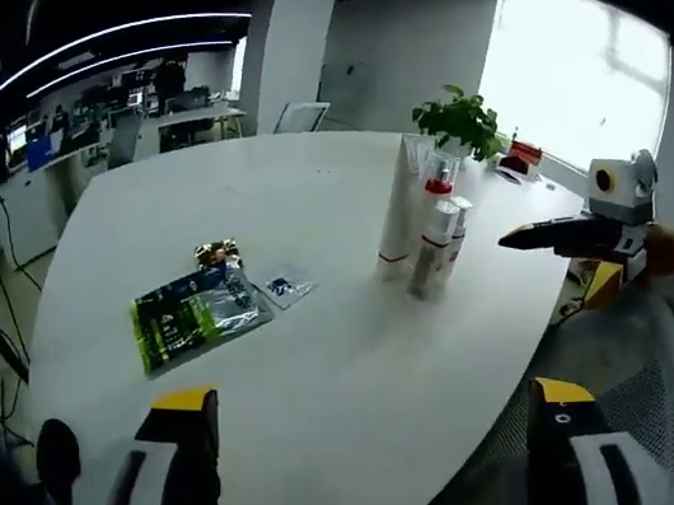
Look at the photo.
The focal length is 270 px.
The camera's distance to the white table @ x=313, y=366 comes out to 23.7 cm.
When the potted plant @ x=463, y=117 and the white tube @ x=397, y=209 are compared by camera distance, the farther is the potted plant.
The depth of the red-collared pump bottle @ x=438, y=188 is 30.5 cm.
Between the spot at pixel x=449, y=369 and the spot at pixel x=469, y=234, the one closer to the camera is the spot at pixel x=449, y=369.
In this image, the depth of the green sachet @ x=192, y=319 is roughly 26.0 cm.
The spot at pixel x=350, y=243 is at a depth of 41.6 cm.
